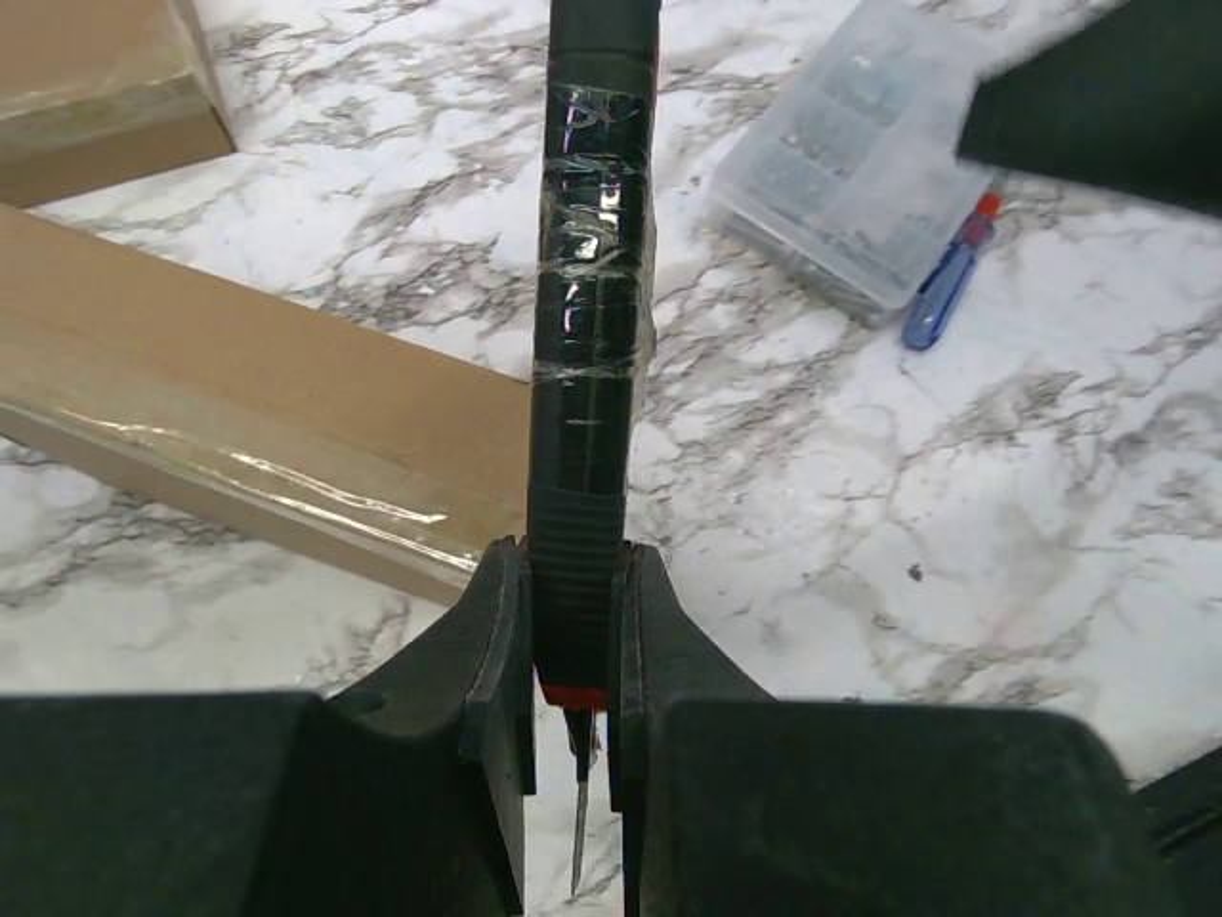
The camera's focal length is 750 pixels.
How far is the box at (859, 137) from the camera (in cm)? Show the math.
Physical size ~ 13.4 cm
Edges: (787, 85), (965, 215)
Size in the image = sqrt((965 - 787)**2 + (215 - 85)**2) = 220 px
Distance = focal length * physical size / size in the image = 750 * 13.4 / 220 = 45.7 cm
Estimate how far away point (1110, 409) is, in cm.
44.4
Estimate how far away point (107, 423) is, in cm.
21.5
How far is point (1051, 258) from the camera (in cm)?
47.7
